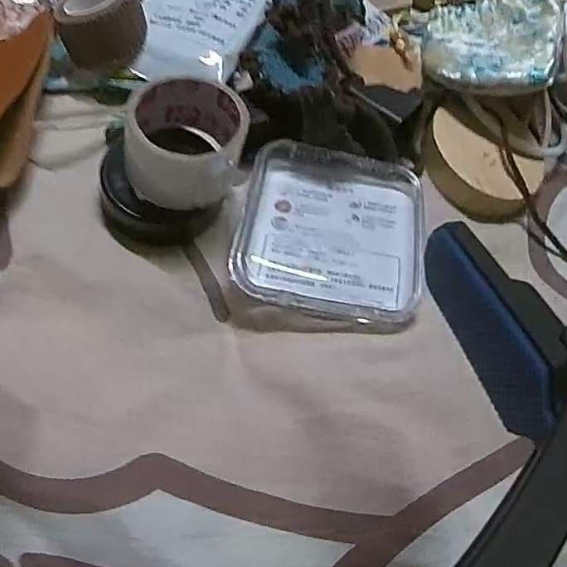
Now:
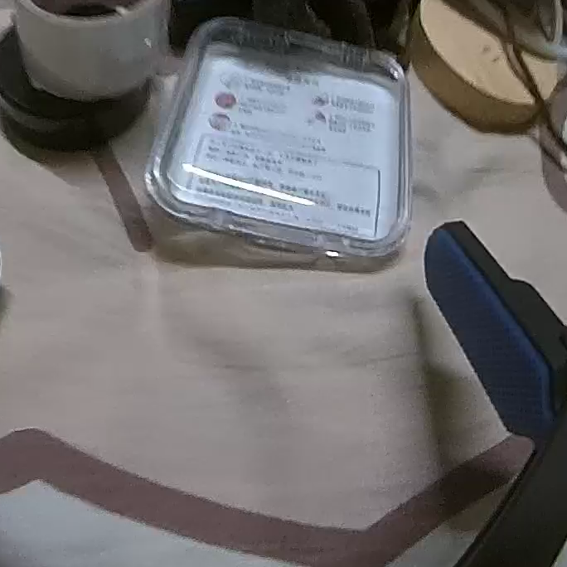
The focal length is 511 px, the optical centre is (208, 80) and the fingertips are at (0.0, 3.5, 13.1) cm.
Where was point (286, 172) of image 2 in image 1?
[331, 261]
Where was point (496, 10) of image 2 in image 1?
[494, 121]
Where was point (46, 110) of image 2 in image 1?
[148, 216]
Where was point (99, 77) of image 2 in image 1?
[195, 194]
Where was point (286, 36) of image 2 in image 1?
[328, 153]
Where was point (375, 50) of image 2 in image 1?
[397, 164]
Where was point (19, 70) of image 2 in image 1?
[125, 185]
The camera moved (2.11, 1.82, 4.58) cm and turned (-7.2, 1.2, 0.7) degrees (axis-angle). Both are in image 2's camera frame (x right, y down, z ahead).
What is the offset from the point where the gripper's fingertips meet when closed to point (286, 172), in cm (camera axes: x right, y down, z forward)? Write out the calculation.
Match in image 1: (331, 261)
Lens distortion: too large to triangulate
Estimated depth ≈ 14.1 cm
Right of the camera = (x - centre x) * depth / focal length = (286 - 208) * 14.1 / 511 = 2.2 cm
Down from the camera = (y - centre y) * depth / focal length = (172 - 80) * 14.1 / 511 = 2.5 cm
Offset = (right, down, depth) - fingertips = (2.2, 2.5, 14.1) - (0.0, 3.5, 13.1) = (2.2, -1.0, 1.0) cm
Between the fingers? maybe
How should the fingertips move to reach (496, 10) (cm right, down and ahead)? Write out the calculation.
Match in image 1: (494, 121)
Lens distortion: too large to triangulate
Estimated depth ≈ 18.2 cm
Right of the camera ≈ 11.7 cm
Down from the camera ≈ -2.8 cm
Offset = (right, down, depth) - fingertips = (11.7, -2.8, 18.2) - (0.0, 3.5, 13.1) = (11.7, -6.3, 5.1) cm
Between the fingers? no
